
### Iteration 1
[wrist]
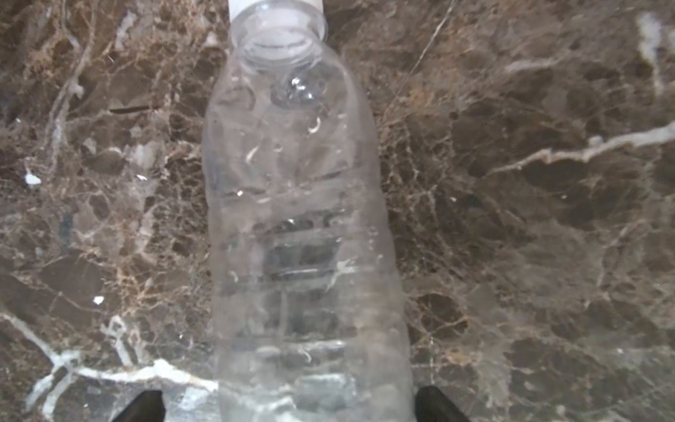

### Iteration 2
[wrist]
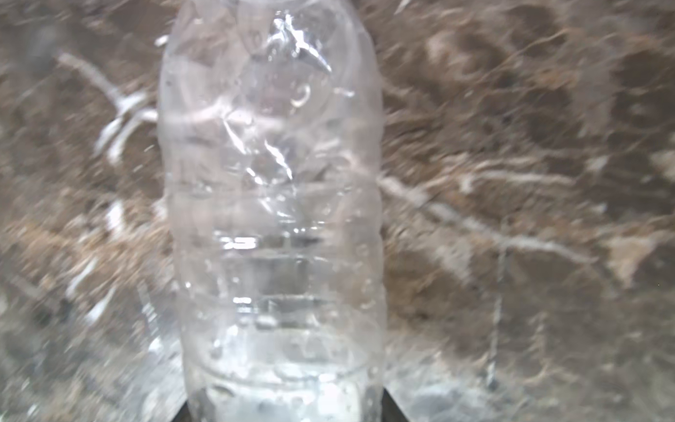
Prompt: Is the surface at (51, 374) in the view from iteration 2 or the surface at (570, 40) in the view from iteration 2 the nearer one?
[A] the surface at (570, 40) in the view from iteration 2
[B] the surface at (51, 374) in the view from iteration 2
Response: [A] the surface at (570, 40) in the view from iteration 2


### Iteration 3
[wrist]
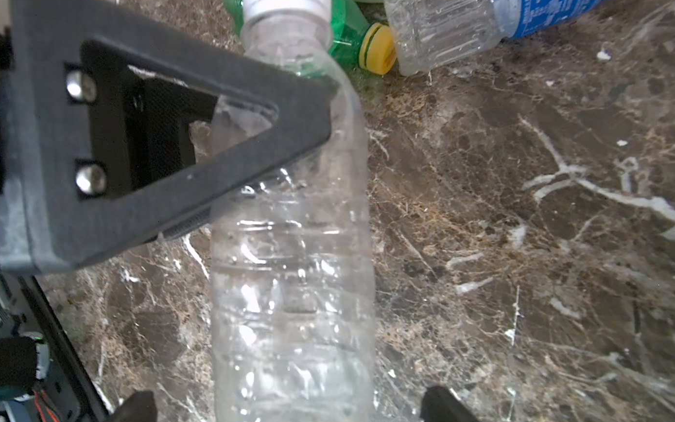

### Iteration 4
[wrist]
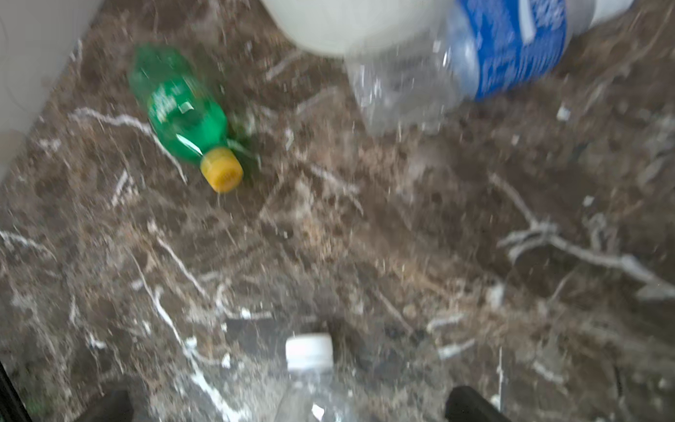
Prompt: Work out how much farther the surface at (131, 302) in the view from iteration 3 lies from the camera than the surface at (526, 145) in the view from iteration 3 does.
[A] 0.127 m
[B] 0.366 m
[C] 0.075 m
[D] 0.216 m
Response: [C] 0.075 m

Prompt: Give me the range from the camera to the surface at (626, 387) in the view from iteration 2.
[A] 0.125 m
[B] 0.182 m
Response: [A] 0.125 m

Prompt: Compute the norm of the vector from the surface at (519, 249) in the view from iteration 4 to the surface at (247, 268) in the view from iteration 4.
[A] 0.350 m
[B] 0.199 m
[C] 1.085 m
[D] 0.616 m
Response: [B] 0.199 m

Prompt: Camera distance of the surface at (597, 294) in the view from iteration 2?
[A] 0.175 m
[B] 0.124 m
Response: [B] 0.124 m

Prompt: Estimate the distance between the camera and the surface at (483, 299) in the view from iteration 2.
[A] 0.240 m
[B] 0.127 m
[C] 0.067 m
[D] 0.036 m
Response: [B] 0.127 m

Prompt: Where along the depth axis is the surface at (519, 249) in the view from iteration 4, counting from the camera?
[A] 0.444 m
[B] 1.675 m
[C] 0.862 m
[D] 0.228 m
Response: [D] 0.228 m

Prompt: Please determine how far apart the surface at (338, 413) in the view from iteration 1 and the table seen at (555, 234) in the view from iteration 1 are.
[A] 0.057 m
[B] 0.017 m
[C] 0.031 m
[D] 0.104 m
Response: [D] 0.104 m

